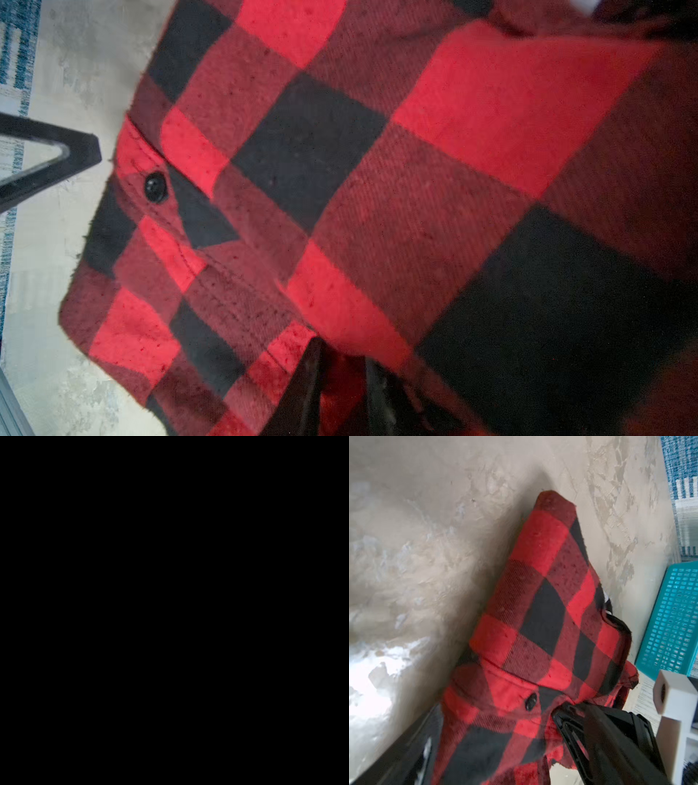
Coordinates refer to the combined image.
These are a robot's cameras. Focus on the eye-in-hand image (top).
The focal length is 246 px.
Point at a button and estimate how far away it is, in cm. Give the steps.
Location: (155, 186)
Edges: (152, 172), (158, 203)
Size in the image = sqrt((158 - 152)^2 + (203 - 172)^2) = 32 px
Real size: about 1.4 cm
Depth = focal length * real size / size in the image = 246 * 1.4 / 32 = 10.8 cm
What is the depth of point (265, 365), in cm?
10.1
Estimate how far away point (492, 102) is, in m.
0.067
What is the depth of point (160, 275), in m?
0.120
